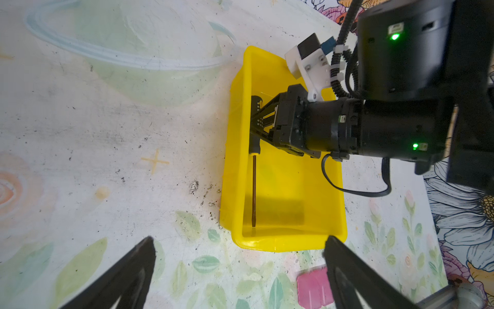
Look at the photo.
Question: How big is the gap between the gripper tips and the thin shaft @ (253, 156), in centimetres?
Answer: 19

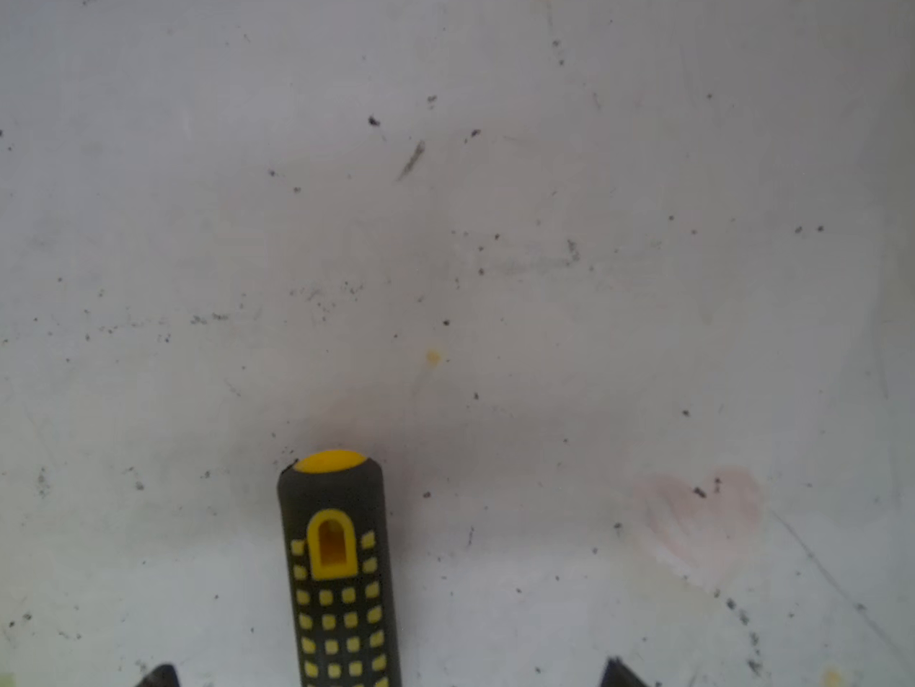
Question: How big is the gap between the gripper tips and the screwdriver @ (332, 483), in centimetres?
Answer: 4

